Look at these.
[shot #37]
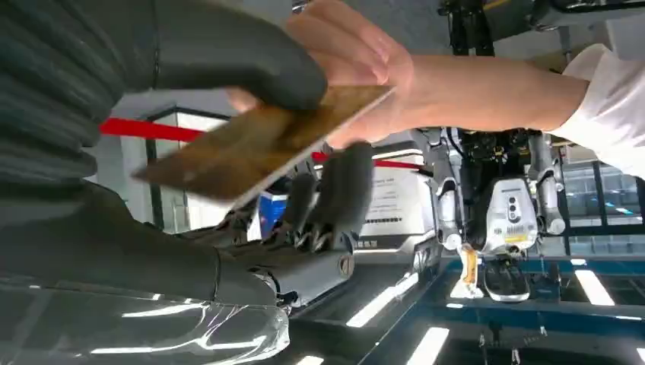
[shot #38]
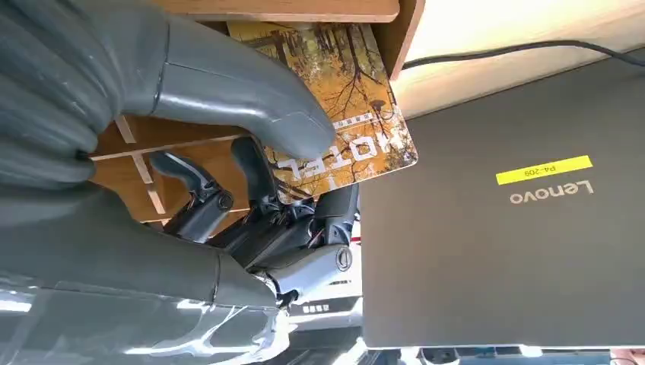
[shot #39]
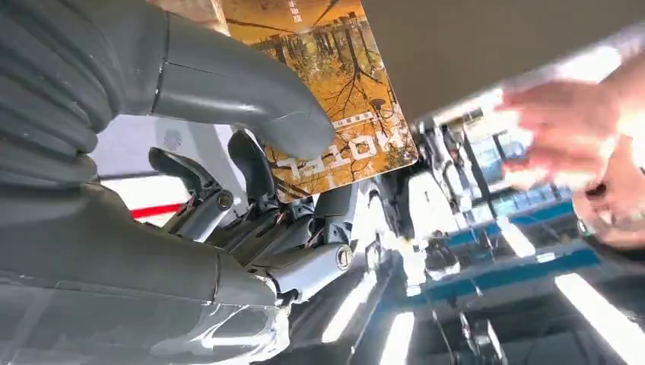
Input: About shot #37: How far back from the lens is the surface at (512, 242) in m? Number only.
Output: 1.66
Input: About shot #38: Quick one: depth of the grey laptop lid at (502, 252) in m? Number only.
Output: 0.28
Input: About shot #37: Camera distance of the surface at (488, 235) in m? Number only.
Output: 1.67
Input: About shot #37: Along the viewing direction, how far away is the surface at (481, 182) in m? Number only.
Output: 1.76
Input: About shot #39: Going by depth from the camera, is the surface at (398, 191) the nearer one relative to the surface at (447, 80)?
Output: No
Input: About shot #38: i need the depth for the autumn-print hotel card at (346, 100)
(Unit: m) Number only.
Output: 0.13
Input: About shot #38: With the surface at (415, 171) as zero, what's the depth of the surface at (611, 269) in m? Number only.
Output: -0.12
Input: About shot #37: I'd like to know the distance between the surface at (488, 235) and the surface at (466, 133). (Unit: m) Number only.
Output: 0.55
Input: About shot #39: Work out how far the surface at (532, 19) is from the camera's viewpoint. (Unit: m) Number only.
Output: 0.20
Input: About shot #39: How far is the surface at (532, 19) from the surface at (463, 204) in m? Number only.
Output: 2.09
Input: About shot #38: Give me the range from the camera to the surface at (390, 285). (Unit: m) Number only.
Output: 0.31
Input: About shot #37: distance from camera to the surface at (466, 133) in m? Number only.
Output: 1.79
